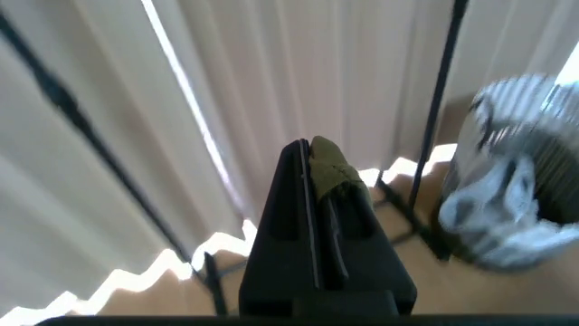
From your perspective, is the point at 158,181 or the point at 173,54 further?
the point at 158,181

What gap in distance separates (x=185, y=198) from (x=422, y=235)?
2.706 feet

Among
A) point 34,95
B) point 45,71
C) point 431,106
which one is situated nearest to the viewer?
point 45,71

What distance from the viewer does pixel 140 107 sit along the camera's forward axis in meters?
0.71

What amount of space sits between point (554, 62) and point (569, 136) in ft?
1.41

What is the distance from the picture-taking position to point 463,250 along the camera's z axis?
0.89m

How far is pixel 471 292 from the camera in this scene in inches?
35.83

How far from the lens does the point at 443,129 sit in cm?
112.9

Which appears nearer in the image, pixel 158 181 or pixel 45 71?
pixel 45 71

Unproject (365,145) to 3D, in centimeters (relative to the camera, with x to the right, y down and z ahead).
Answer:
(29.0, -5.8, 107.0)

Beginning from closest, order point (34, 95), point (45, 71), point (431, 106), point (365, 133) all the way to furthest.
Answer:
point (45, 71) → point (34, 95) → point (431, 106) → point (365, 133)

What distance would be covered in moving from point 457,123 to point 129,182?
1.13 meters

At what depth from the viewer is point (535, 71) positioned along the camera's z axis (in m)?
1.09

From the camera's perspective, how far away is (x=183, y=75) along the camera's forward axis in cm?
65.3

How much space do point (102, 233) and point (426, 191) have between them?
45.55 inches

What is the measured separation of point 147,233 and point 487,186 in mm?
980

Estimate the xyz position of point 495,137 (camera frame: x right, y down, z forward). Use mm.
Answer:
(715, -81, 995)

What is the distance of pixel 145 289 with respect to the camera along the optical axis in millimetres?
1088

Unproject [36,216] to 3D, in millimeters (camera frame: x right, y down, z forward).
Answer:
(-690, 156, 812)

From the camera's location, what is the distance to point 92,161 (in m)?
0.75

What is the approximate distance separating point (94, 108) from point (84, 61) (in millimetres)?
100

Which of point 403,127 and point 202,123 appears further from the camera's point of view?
point 403,127

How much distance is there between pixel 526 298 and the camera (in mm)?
877
